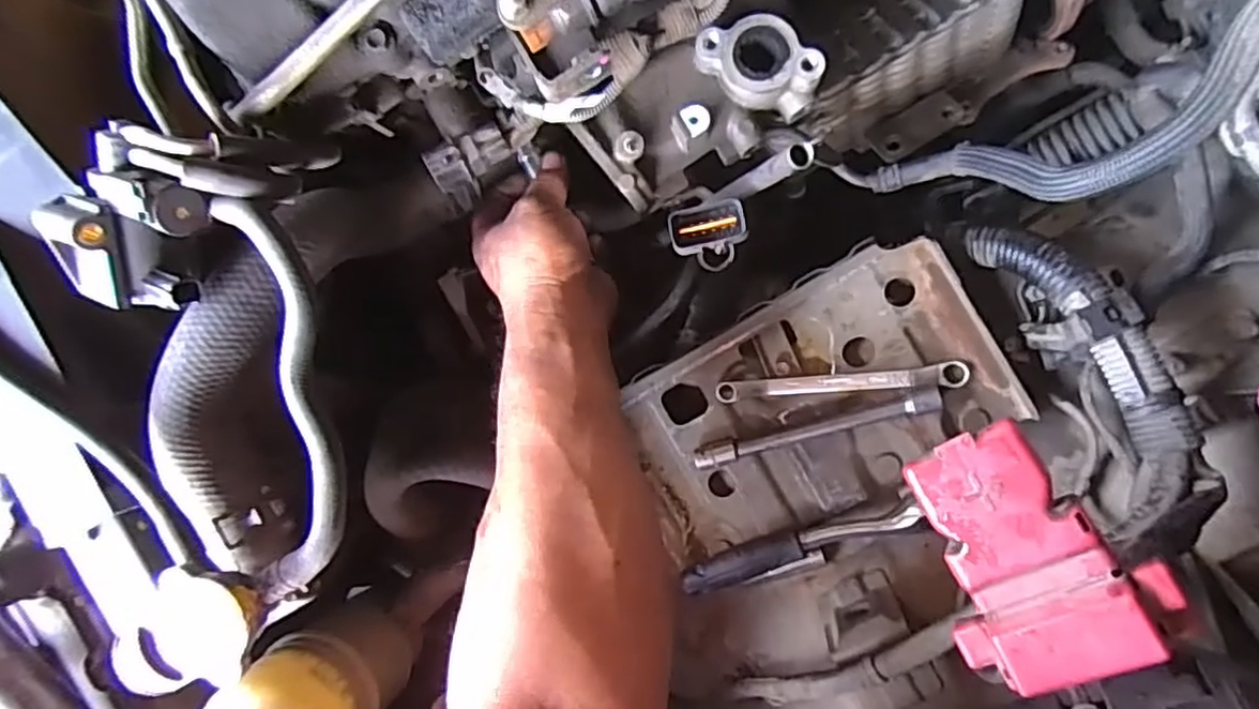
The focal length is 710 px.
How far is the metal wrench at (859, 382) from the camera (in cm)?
48.4
